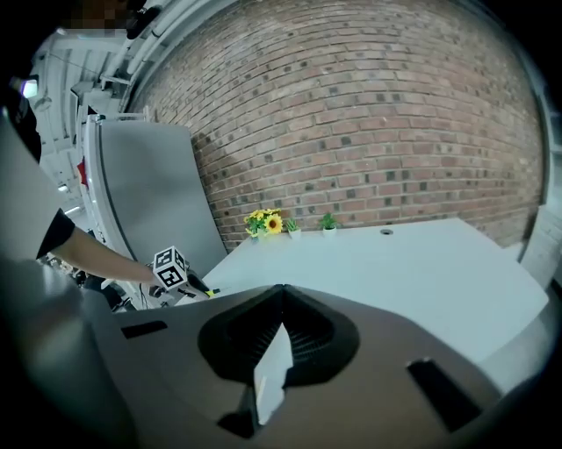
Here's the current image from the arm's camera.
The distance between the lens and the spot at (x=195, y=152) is 69.9 cm.
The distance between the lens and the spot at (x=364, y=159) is 47.6 cm.
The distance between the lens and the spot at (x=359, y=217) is 57.8 cm.
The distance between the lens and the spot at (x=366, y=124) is 41.8 cm.
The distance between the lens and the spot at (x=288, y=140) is 53.9 cm.
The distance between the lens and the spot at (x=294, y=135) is 52.2 cm.
